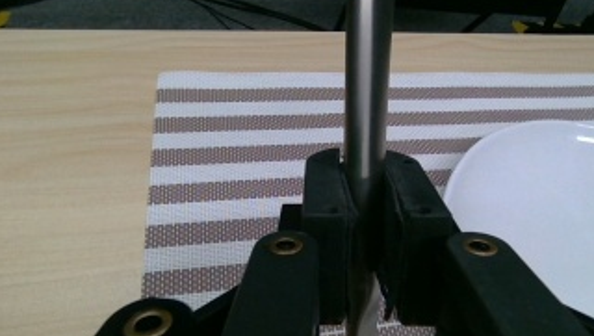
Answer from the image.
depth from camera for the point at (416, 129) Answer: 24.0 centimeters
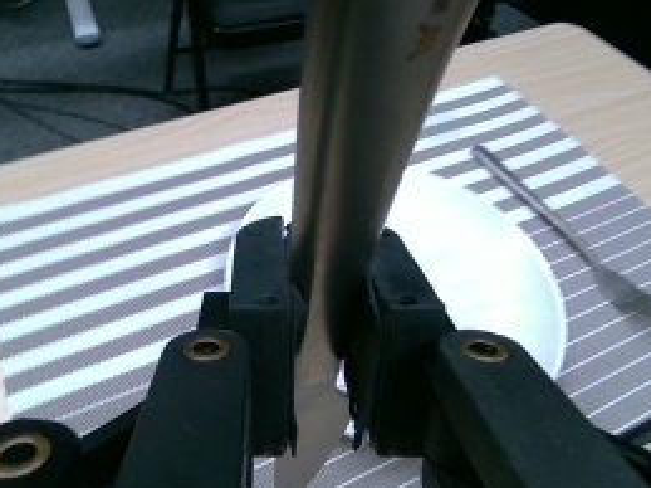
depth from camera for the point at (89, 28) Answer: 148.8 centimeters
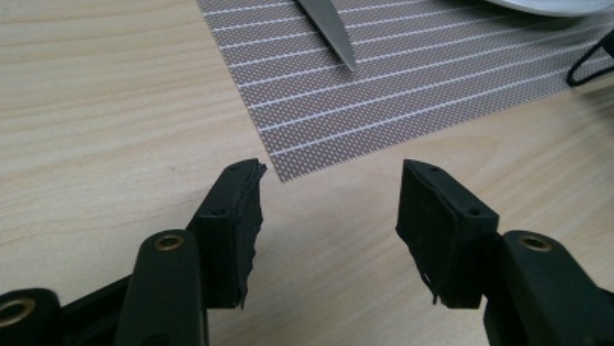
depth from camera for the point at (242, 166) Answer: 9.7 centimeters
